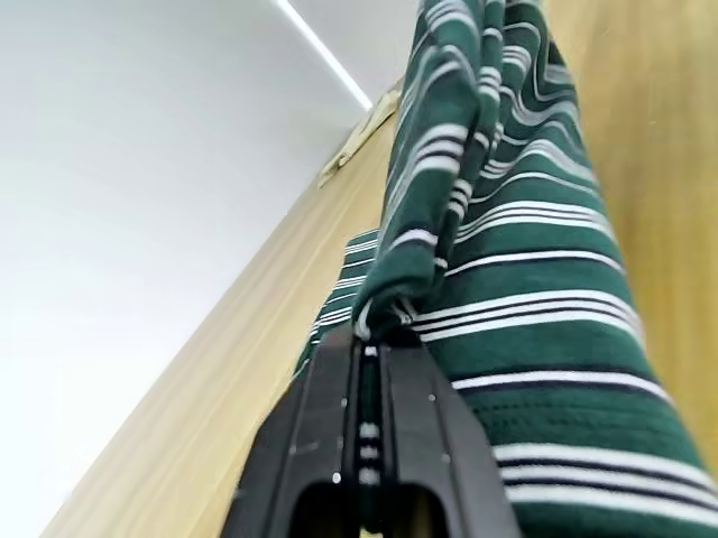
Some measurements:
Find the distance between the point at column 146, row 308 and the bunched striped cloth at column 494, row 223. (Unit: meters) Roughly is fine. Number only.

0.66

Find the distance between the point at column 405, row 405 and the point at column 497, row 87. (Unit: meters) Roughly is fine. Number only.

0.10

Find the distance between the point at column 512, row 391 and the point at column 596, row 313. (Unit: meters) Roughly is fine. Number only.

0.03

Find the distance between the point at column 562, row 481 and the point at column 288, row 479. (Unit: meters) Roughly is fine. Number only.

0.05

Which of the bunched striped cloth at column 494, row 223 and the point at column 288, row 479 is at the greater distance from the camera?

bunched striped cloth at column 494, row 223

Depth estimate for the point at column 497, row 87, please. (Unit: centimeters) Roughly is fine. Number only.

11

